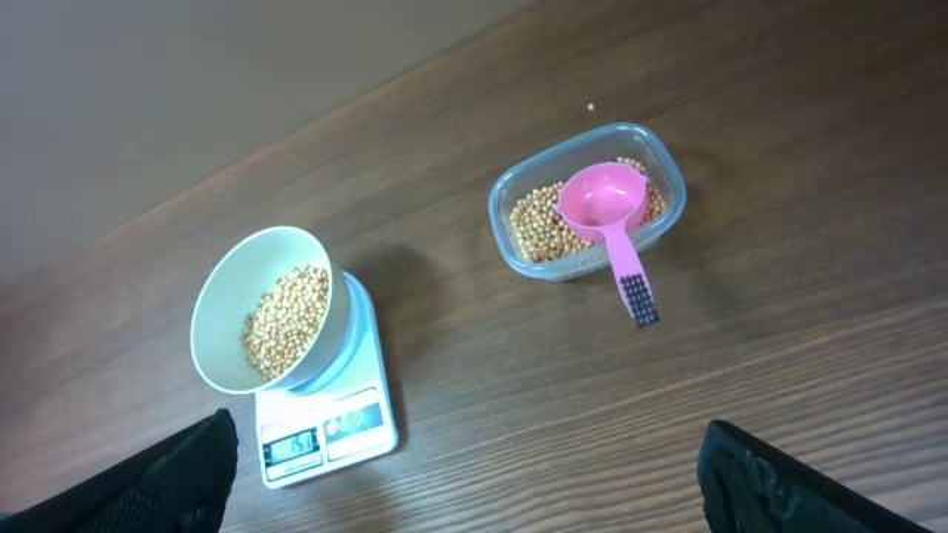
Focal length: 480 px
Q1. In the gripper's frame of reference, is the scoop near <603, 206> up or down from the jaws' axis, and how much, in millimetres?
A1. down 55mm

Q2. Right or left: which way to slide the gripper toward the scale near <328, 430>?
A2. left

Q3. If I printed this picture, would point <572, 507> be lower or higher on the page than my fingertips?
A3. lower

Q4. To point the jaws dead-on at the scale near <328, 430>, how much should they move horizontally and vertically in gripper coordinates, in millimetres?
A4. left 142mm, then down 274mm

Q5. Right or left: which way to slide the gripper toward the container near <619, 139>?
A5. right

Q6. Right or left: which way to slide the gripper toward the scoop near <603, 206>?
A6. right

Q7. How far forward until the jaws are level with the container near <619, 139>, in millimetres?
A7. 371mm

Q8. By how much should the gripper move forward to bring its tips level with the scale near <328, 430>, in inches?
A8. 11.5in

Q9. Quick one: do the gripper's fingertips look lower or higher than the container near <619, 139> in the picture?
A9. lower

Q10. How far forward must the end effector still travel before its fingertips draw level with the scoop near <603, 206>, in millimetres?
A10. 329mm

